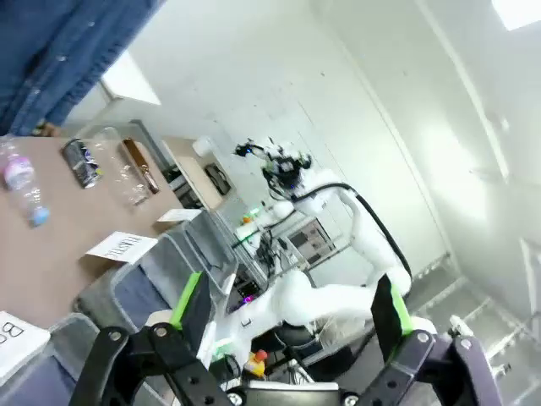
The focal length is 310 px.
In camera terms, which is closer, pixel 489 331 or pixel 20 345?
pixel 20 345

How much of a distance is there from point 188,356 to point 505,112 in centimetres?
198.3

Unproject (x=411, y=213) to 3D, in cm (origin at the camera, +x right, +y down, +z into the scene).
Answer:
(185.2, 4.9, 355.2)

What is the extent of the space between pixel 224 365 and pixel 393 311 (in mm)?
907

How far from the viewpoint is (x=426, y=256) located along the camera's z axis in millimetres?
3657

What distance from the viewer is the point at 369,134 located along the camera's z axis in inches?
134.97

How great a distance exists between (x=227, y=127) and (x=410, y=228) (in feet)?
8.517

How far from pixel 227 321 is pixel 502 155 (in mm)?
1920

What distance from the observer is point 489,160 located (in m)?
1.773

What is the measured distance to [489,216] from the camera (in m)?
2.123

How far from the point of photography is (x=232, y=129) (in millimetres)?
3555

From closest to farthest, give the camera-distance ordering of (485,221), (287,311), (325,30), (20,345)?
(20,345) → (287,311) → (485,221) → (325,30)

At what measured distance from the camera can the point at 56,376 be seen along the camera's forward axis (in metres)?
0.322

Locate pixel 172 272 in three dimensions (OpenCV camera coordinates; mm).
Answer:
(-226, 157, 731)

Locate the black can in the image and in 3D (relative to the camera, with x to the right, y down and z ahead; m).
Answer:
(81, 161), at (-0.414, -0.110, 0.608)

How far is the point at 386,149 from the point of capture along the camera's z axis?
343.6 cm

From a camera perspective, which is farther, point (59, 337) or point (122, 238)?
point (122, 238)

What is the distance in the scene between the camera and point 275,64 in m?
3.372
